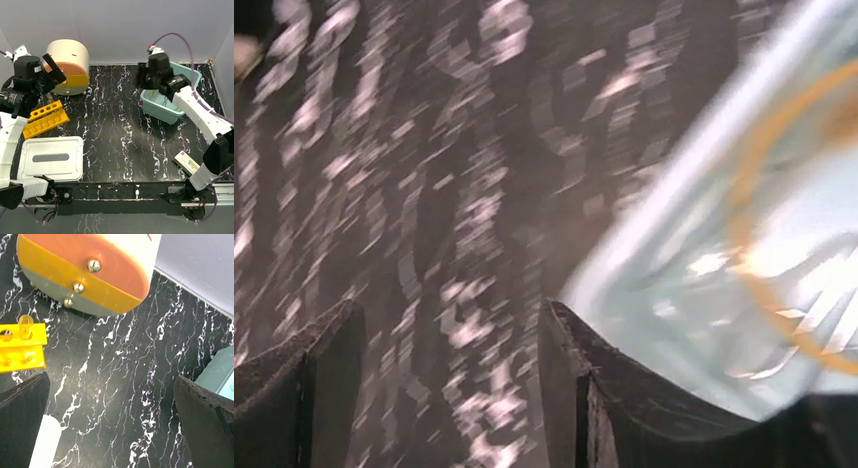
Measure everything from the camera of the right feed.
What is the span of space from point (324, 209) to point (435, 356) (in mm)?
133

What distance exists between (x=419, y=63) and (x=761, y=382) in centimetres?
29.9

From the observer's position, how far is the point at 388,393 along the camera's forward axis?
39.7cm

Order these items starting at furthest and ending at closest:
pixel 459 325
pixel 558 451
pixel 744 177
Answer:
pixel 459 325 > pixel 744 177 > pixel 558 451

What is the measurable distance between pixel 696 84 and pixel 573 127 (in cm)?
7.9

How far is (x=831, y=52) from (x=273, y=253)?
0.389 metres

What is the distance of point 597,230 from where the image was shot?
1.242ft

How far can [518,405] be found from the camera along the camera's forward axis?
0.380m

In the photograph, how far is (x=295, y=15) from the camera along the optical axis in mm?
430

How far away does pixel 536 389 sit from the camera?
379 mm

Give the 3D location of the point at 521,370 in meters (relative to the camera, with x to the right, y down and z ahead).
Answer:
(-0.016, 0.088, 0.381)

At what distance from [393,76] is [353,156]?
6.4 centimetres

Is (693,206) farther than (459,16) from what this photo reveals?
No

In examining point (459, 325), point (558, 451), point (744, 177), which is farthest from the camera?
point (459, 325)

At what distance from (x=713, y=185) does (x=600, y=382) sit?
0.296 meters

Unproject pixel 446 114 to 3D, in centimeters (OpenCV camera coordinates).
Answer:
(-6.8, -8.2, 40.2)

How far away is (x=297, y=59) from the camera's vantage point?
427mm

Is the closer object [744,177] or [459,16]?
[744,177]

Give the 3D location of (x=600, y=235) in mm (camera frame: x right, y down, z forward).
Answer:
(33, 1, 378)

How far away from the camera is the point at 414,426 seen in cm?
39.2

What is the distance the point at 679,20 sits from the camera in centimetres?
37.7

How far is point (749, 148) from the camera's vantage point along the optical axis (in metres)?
0.365

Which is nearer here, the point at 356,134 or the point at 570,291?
the point at 570,291
